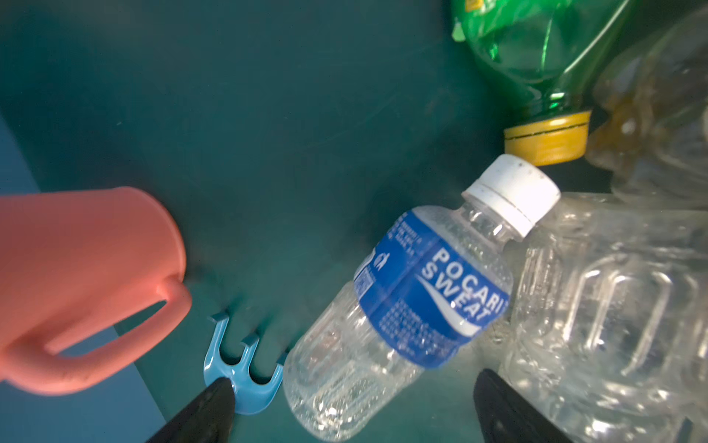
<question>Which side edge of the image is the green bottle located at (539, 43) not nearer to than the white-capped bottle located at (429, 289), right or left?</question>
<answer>Left.</answer>
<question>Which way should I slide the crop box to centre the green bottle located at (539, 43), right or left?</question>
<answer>Right.</answer>
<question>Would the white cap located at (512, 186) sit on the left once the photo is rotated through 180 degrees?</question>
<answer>Yes.</answer>
